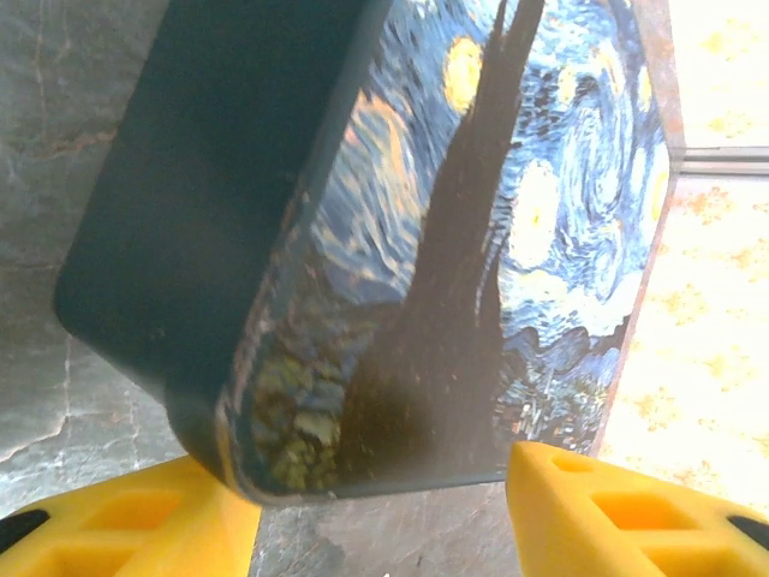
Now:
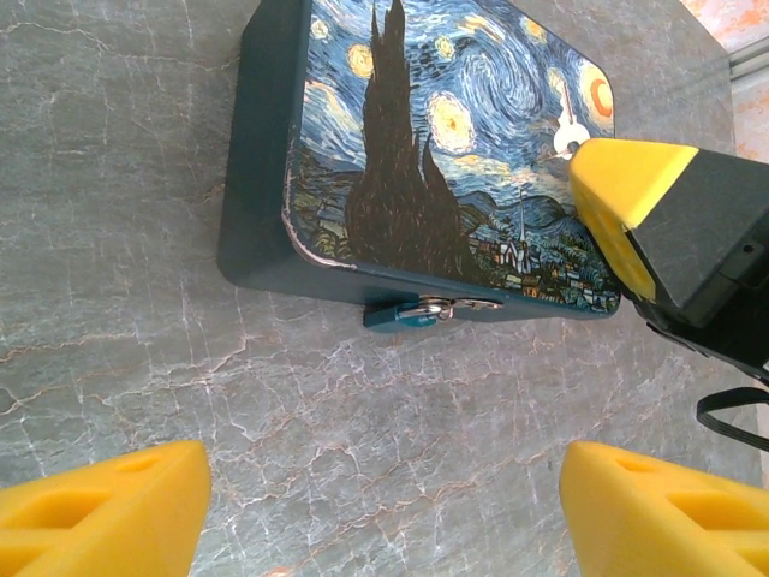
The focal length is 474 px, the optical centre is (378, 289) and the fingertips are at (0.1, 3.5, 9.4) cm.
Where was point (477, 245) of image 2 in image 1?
[502, 413]
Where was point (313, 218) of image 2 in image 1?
[285, 412]
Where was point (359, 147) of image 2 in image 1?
[409, 252]
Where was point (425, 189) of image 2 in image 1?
[474, 329]
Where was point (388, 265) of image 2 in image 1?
[386, 477]
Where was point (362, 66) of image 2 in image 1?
[461, 87]
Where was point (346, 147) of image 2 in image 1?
[389, 251]
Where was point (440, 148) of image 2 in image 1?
[511, 258]
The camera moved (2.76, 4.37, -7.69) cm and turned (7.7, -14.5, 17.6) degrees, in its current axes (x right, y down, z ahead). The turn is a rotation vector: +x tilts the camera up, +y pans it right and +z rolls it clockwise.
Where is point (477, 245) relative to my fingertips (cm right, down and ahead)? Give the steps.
In image 1: (502, 413)
Lens distortion: small
Without the rotation = (502, 413) rotated by (-7.7, 14.5, -17.6) degrees = (699, 431)
Parallax in x = 699 - 477 = 222 px
Pixels from centre = 699 - 378 = 321 px
Depth = (focal length * move right - pixels from centre * move ahead) / parallax = (474 * 2.76 - 321 * (-7.69)) / 222 = (1308.24 - (-2468.49)) / 222 = 3776.73 / 222 = 17.0 cm
Right of the camera = (x - centre x) * depth / focal length = (477 - 378) * 17.0 / 474 = 3.6 cm
Down from the camera = (y - centre y) * depth / focal length = (245 - 289) * 17.0 / 474 = -1.6 cm
Offset = (right, down, depth) - fingertips = (3.6, -1.6, 17.0) - (0.1, 3.5, 9.4) = (3.5, -5.1, 7.6) cm
Between the fingers? no
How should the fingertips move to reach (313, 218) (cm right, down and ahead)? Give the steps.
In image 1: (285, 412)
Lens distortion: small
Without the rotation = (285, 412) rotated by (-7.7, 14.5, -17.6) degrees = (456, 486)
Parallax in y = 486 - 218 = 268 px
Pixels from centre = 486 - 289 = 197 px
Depth = (focal length * move down - pixels from centre * move ahead) / parallax = (474 * 4.37 - 197 * (-7.69)) / 268 = (2071.38 - (-1514.93)) / 268 = 3586.31 / 268 = 13.4 cm
Right of the camera = (x - centre x) * depth / focal length = (313 - 378) * 13.4 / 474 = -1.8 cm
Down from the camera = (y - centre y) * depth / focal length = (218 - 289) * 13.4 / 474 = -2.0 cm
Offset = (right, down, depth) - fingertips = (-1.8, -2.0, 13.4) - (0.1, 3.5, 9.4) = (-1.9, -5.5, 4.0) cm
Between the fingers? no
